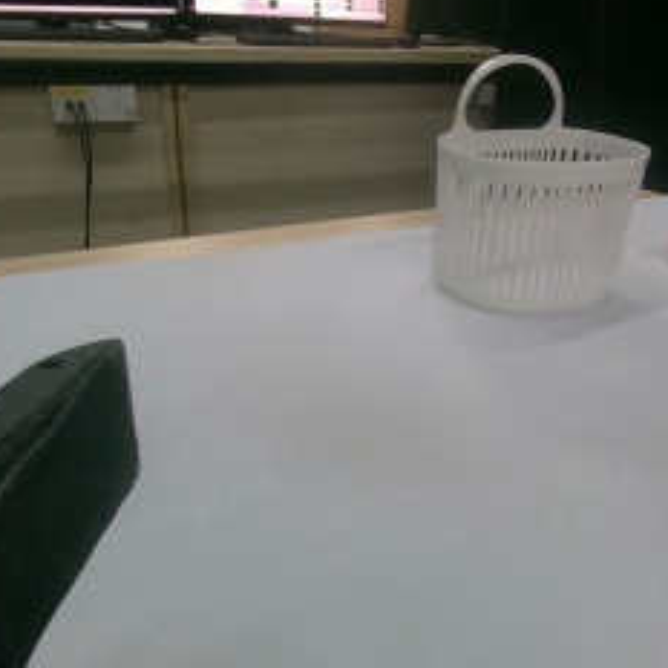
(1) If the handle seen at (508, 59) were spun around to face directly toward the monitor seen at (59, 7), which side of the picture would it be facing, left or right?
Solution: left
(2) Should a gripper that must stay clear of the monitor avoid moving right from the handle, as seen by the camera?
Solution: no
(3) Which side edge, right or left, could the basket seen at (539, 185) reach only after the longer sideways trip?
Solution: left
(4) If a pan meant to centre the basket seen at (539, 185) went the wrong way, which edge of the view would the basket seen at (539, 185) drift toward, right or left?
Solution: right
